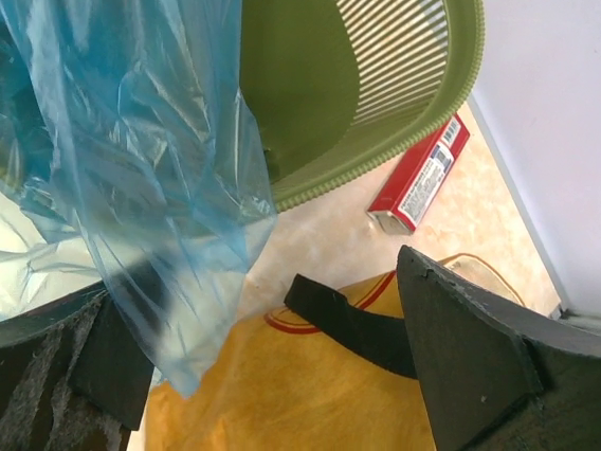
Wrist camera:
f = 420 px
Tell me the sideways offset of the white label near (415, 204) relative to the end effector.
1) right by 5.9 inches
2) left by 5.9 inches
1
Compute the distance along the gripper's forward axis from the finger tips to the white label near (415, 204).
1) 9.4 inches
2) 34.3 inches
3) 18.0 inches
1
